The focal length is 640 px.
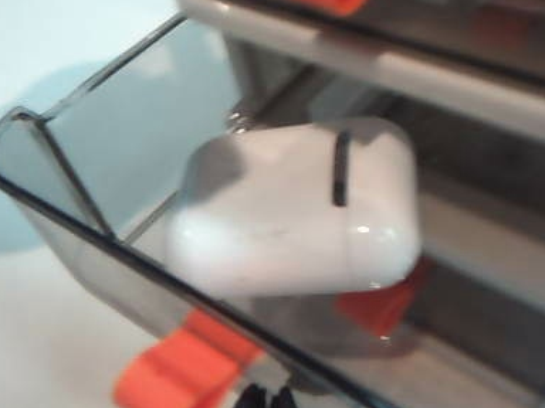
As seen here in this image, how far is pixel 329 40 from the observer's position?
0.407ft

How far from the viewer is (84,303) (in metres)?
0.235

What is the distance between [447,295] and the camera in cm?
16.9

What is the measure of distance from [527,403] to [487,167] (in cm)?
6.8

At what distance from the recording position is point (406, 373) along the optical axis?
0.190 m

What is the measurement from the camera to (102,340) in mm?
223

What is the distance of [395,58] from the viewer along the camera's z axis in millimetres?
116

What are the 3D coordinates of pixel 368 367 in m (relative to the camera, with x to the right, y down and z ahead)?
(0.029, 0.049, 0.194)

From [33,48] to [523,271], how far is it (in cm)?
31.0

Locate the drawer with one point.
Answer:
[70,200]

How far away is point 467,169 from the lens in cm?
15.6

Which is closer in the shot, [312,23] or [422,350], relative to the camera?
[312,23]

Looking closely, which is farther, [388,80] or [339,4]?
[388,80]

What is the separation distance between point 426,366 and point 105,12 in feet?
0.936

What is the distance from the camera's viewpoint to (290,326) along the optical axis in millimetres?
207

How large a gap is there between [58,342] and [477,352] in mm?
137

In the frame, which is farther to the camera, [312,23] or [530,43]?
[312,23]

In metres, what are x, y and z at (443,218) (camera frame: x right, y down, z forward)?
(0.041, 0.004, 0.153)
